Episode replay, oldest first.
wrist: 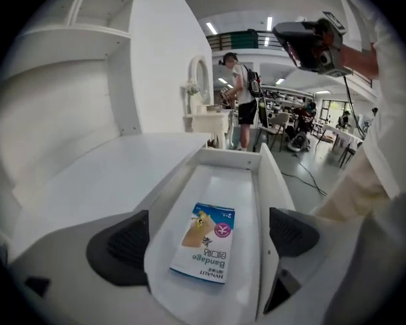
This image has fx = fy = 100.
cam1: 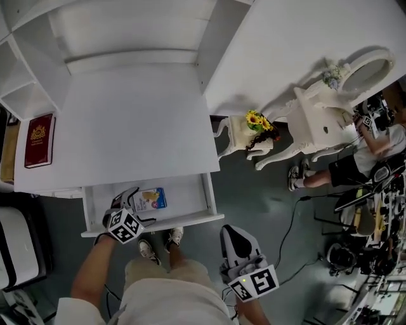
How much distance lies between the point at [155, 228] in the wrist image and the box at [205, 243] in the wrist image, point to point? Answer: 11.6 centimeters
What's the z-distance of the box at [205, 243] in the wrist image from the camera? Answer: 14.4 centimeters
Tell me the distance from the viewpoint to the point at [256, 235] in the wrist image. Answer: 15.6 centimeters
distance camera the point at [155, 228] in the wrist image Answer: 18.5 centimeters
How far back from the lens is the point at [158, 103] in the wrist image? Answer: 76.3 centimeters
